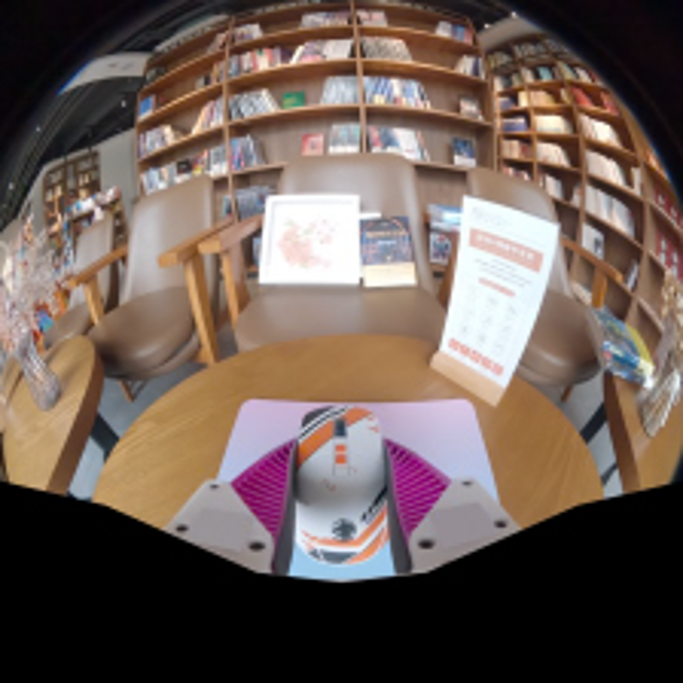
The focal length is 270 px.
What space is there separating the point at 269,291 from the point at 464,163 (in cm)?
160.0

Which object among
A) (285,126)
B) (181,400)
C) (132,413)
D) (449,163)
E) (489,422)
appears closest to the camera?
(489,422)

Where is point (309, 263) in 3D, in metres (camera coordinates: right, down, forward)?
(-0.095, -0.225, 0.757)

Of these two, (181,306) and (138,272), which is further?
(138,272)

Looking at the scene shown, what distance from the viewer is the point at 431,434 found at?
25.0 centimetres

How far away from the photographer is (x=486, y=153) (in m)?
1.292

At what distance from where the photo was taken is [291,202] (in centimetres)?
73.1

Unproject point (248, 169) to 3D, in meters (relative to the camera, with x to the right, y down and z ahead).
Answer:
(-0.596, -1.094, 1.369)

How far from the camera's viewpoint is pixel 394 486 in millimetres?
105

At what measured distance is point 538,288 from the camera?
0.195 metres

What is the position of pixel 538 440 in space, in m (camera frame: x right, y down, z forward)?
(0.222, 0.113, 0.223)

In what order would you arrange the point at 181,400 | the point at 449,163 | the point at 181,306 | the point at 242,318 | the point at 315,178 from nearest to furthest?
the point at 181,400 < the point at 242,318 < the point at 181,306 < the point at 315,178 < the point at 449,163

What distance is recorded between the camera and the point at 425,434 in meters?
0.250

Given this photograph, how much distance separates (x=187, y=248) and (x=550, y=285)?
1184 millimetres

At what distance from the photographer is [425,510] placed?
82mm

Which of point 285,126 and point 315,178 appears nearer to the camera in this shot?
point 315,178

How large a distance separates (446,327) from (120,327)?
89.4 cm

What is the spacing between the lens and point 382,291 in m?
0.713

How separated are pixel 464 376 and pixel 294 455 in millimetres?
245

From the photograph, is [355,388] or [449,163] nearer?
[355,388]

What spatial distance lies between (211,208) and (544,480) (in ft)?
3.531

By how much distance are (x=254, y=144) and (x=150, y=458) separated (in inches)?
70.67

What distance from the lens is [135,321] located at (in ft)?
2.131
